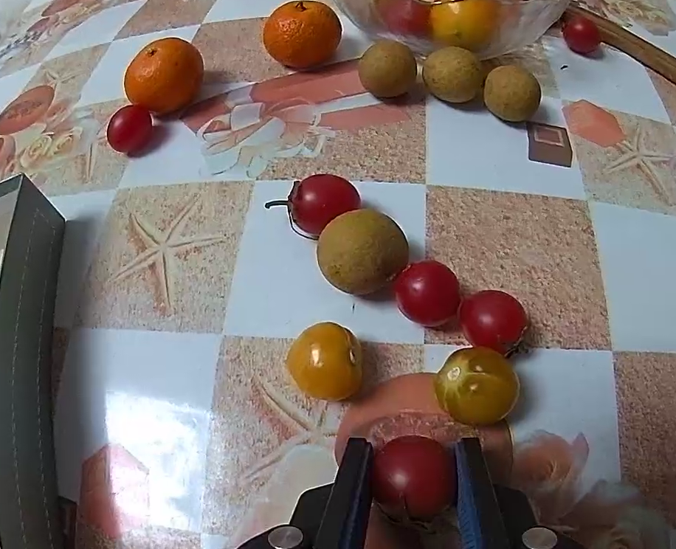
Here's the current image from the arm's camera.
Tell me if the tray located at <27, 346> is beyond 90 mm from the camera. Yes
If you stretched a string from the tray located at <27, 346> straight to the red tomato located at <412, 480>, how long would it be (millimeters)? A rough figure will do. About 138 mm
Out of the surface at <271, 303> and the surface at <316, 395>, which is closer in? The surface at <316, 395>
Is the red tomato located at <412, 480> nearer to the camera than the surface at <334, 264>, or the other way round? The red tomato located at <412, 480>
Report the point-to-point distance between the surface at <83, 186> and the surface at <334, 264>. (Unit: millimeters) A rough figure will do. About 138 mm
